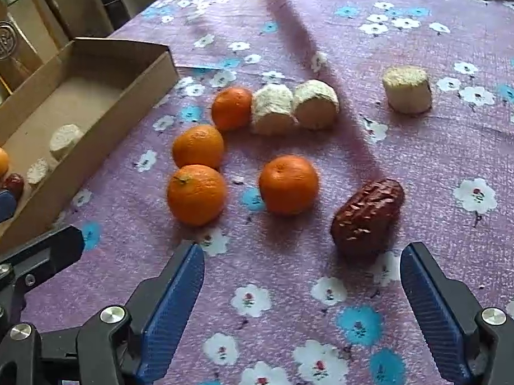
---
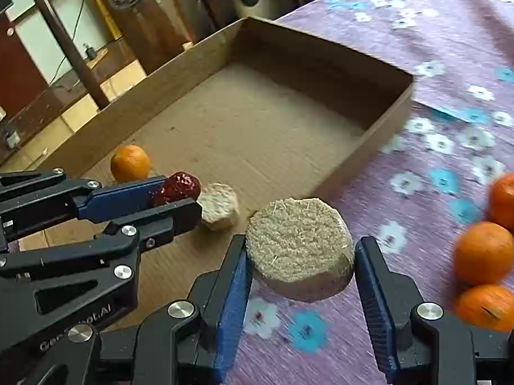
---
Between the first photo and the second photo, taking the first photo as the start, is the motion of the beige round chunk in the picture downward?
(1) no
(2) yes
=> 2
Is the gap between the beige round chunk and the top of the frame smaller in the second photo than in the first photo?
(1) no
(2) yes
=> 1
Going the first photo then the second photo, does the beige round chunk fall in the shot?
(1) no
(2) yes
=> 2
